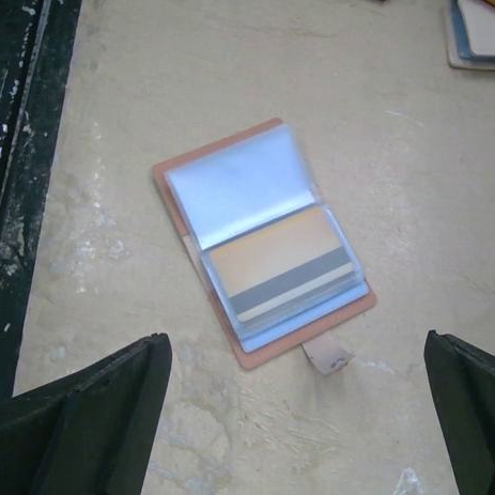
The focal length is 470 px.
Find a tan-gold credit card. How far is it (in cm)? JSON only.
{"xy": [288, 259], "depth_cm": 31.6}
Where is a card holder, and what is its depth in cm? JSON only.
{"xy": [493, 43], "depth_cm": 39.3}
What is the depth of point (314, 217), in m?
0.330
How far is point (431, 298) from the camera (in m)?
0.335
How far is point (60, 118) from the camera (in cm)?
35.1
